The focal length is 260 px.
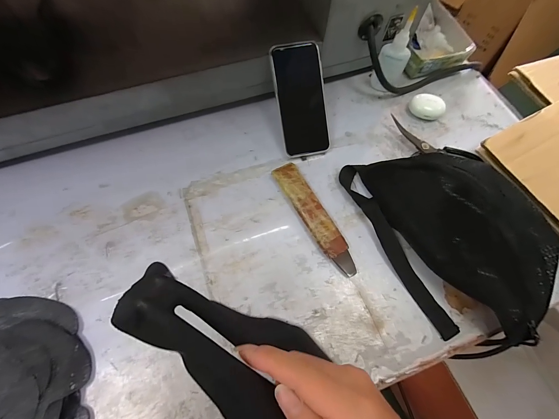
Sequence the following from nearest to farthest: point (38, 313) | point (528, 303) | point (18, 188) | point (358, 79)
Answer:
point (528, 303)
point (38, 313)
point (18, 188)
point (358, 79)

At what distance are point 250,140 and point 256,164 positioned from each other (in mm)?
47

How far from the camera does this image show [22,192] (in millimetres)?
396

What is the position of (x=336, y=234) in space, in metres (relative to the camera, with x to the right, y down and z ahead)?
(0.080, 0.034, 0.366)

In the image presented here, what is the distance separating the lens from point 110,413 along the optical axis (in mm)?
293

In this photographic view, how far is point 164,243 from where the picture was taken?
37.3 centimetres

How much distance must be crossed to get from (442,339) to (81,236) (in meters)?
0.501

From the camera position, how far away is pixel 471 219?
0.313m

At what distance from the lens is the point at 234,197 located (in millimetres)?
402

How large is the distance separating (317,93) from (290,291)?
0.301 metres

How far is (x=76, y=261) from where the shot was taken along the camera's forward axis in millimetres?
358

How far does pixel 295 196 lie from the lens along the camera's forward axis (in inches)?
15.14

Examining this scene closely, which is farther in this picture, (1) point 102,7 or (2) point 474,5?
(2) point 474,5

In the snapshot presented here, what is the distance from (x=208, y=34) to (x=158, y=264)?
41.0cm

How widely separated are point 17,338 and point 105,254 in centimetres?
12.4

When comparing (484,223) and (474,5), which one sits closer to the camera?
(484,223)

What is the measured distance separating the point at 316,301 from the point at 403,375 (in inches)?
5.04

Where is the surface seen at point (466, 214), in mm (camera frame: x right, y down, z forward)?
(226, 6, 316)

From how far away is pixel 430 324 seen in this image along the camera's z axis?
333mm

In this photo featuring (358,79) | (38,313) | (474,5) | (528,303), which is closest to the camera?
(528,303)

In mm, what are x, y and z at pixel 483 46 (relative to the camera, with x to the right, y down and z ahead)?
(1182, -941, 1517)

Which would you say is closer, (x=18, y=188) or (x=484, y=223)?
(x=484, y=223)

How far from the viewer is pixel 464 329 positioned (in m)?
0.331
